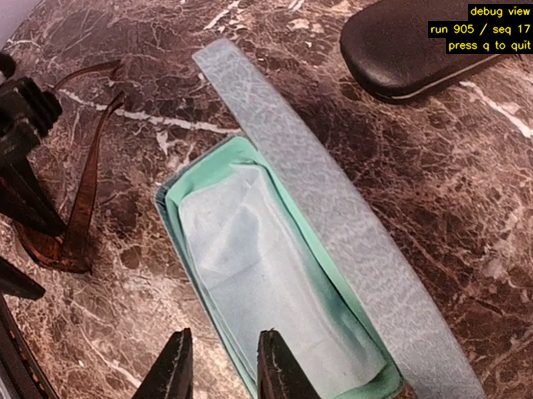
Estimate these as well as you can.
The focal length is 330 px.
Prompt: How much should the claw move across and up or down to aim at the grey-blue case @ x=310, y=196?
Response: Right 2.3 cm / up 4.4 cm

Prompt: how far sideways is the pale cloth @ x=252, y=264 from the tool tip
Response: Right 1.4 cm

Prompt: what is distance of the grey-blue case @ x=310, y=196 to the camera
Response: About 8.9 cm

